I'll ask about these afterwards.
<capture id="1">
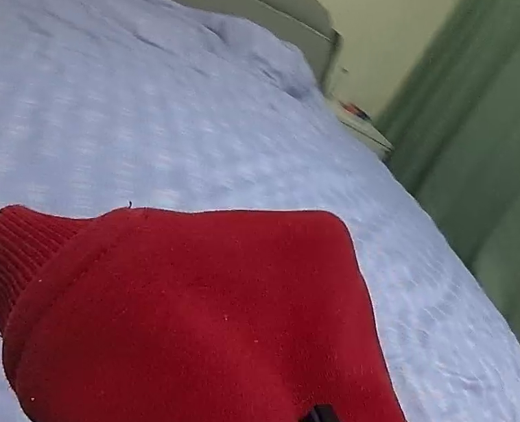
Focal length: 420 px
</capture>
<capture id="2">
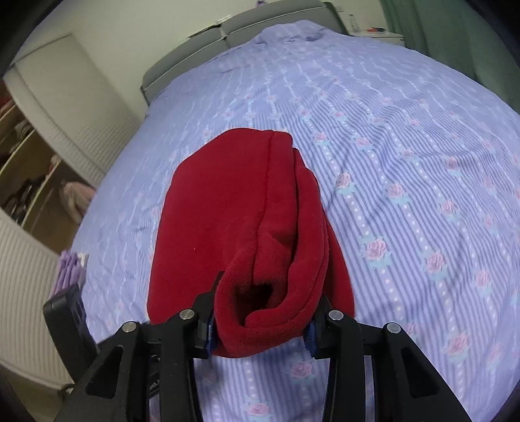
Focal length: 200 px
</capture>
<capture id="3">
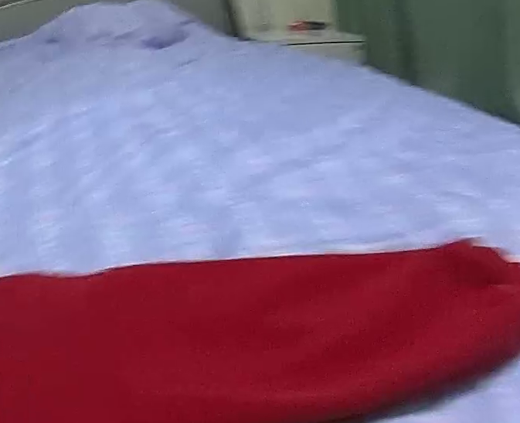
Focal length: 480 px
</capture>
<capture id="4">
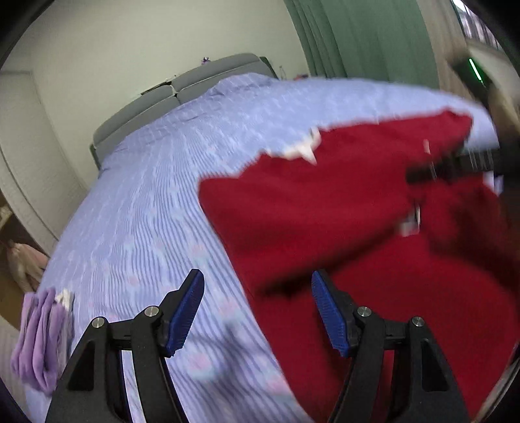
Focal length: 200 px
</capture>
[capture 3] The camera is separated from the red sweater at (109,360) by 0.23 m.
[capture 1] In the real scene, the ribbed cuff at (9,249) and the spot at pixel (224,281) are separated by 0.06 m, point to point.
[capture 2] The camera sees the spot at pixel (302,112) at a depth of 0.29 m.
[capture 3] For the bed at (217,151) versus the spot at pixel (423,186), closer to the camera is the spot at pixel (423,186).
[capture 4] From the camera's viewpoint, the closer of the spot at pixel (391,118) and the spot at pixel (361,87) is the spot at pixel (391,118).
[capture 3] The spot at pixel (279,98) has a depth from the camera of 0.65 m.
